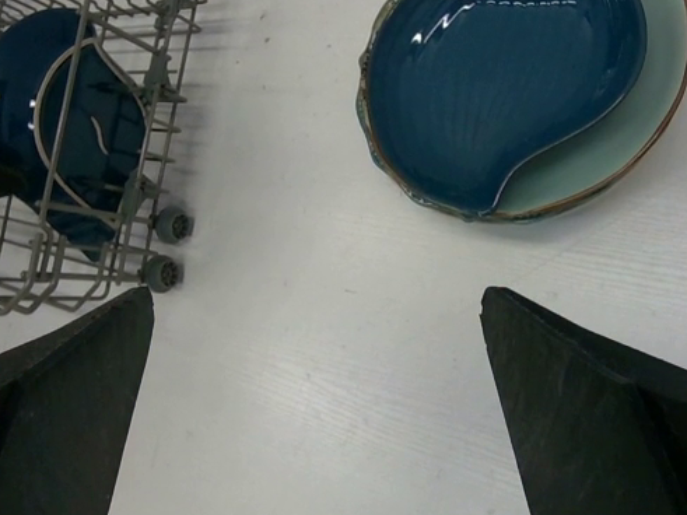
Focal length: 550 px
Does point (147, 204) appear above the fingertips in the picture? Yes.
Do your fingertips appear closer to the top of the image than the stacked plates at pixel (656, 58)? No.
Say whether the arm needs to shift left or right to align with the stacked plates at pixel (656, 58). Right for the stacked plates at pixel (656, 58).
